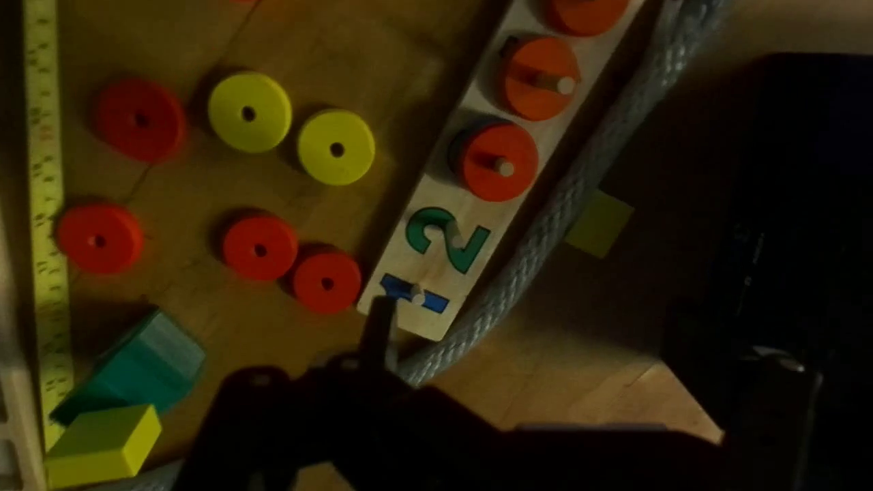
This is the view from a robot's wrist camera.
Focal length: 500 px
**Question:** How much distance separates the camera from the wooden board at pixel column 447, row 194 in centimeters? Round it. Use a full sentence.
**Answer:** From the lens, the wooden board at pixel column 447, row 194 is about 25 centimetres away.

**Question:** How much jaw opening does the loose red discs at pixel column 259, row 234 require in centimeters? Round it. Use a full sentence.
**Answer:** The estimated width of the loose red discs at pixel column 259, row 234 is 4 centimetres.

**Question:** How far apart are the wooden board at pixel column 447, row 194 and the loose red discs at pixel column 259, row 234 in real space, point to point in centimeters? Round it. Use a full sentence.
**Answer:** The wooden board at pixel column 447, row 194 and the loose red discs at pixel column 259, row 234 are 10 centimetres apart.

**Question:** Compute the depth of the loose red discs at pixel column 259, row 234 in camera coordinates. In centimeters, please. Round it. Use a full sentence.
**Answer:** In this image, the depth of the loose red discs at pixel column 259, row 234 is roughly 25 centimetres.

